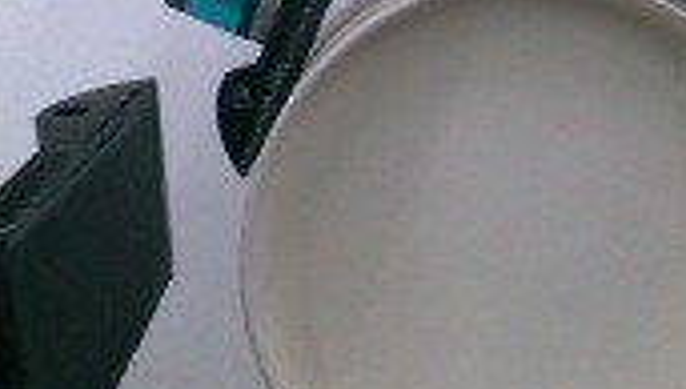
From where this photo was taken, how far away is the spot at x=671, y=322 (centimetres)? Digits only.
8.5
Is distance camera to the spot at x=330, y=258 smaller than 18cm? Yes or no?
Yes.
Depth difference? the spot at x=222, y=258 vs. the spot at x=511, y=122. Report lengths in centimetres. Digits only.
15.2
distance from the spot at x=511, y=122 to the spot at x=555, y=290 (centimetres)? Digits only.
1.7
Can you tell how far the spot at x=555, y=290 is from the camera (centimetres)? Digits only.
8.5
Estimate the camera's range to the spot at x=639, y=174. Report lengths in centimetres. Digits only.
8.3
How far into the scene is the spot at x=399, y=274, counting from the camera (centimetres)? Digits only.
8.5
